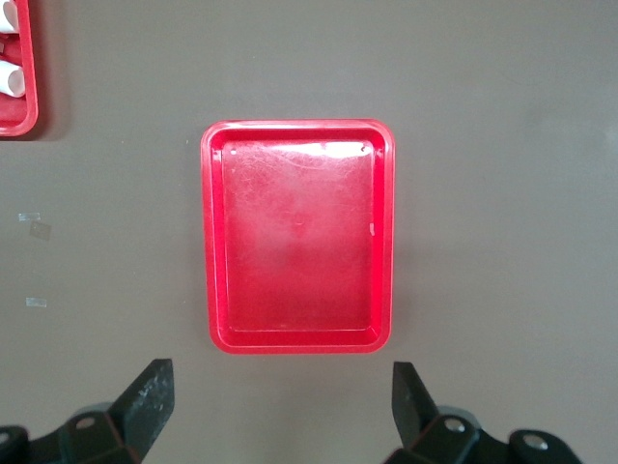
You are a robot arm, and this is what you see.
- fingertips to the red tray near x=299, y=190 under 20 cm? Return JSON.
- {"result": false}
